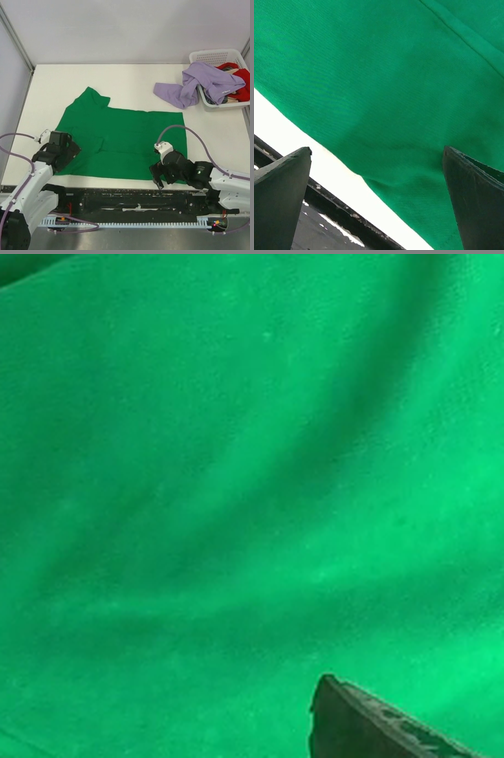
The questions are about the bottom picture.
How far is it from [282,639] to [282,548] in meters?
0.02

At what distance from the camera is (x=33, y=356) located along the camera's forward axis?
14.3cm

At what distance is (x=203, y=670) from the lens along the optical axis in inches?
6.86

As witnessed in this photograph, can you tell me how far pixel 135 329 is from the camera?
0.15 meters

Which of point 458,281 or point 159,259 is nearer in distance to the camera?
point 159,259

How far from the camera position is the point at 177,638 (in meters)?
0.17

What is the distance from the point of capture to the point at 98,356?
0.15 meters

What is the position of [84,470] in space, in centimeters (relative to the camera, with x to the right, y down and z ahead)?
(-2.7, -0.6, 15.2)

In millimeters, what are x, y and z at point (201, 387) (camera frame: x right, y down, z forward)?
(-9, -19, 158)

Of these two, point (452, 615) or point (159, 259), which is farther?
point (452, 615)

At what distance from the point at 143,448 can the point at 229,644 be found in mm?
42

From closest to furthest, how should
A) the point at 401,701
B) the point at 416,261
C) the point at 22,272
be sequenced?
the point at 22,272
the point at 416,261
the point at 401,701

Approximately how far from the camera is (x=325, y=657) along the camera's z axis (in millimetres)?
185

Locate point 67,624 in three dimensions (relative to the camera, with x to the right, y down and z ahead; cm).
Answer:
(-3.1, 2.0, 15.7)

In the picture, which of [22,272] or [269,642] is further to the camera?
[269,642]

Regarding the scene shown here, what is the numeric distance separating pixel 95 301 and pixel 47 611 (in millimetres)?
50

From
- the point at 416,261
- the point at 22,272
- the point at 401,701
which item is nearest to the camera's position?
the point at 22,272

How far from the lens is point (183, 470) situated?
161 mm

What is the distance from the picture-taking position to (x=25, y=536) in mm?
149

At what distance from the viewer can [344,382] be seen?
170 mm

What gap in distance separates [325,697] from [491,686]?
68 mm
